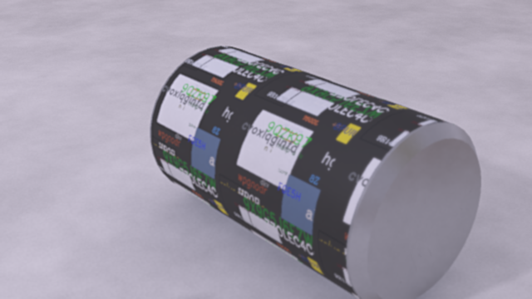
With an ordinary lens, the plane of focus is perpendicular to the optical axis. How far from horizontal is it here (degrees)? 66
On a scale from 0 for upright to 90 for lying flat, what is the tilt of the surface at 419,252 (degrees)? 0
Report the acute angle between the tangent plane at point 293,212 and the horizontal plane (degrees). 86
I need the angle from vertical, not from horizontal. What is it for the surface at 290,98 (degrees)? 69
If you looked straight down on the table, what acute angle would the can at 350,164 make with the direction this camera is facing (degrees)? 40
